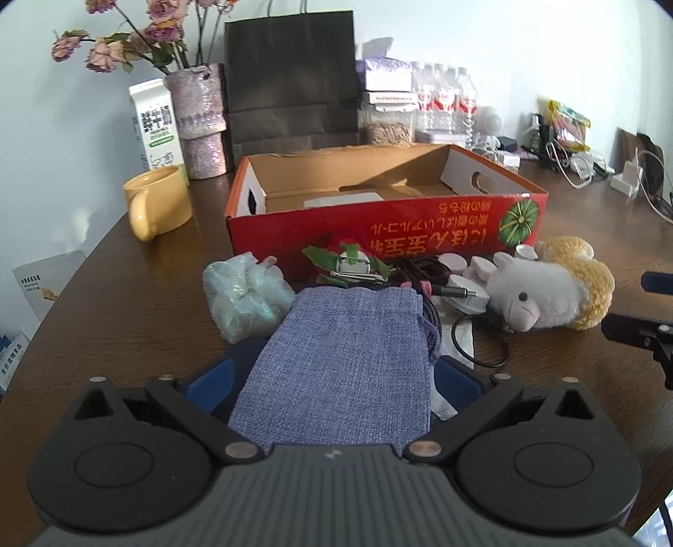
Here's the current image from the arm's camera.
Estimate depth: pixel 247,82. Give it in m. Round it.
Estimated at 0.50 metres.
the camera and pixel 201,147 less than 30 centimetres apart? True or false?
False.
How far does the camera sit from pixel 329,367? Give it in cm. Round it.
I'd estimate 17 centimetres.
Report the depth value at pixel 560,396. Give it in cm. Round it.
The depth is 7 centimetres.
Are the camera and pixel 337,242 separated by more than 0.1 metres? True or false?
True.
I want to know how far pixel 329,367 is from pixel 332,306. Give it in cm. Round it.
approx 5 centimetres
